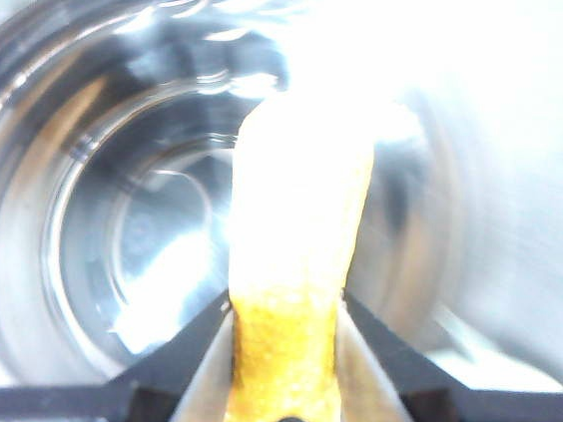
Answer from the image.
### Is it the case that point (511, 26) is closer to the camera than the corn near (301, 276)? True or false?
false

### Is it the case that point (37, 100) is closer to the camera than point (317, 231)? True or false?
false

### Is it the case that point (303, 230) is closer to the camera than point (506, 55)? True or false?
true

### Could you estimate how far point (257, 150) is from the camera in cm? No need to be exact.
About 11 cm from the camera.

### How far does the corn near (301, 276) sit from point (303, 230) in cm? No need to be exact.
roughly 1 cm

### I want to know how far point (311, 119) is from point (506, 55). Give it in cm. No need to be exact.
30 cm

